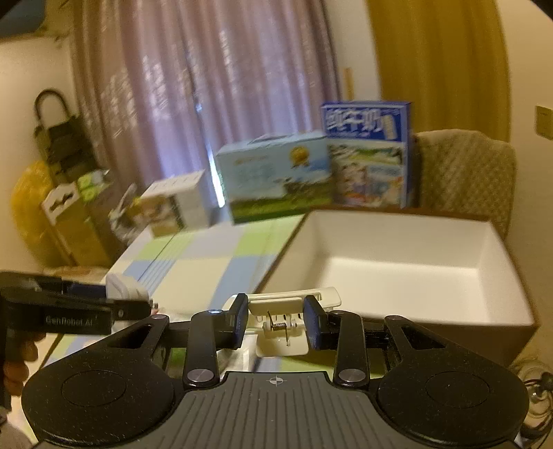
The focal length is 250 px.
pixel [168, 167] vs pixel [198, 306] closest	Pixel [198, 306]
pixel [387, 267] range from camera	45.8 cm
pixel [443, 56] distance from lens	48.5 cm
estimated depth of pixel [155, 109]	142.1 cm
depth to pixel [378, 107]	50.8 cm
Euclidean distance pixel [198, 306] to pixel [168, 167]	146.6 cm
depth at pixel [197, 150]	156.3 cm
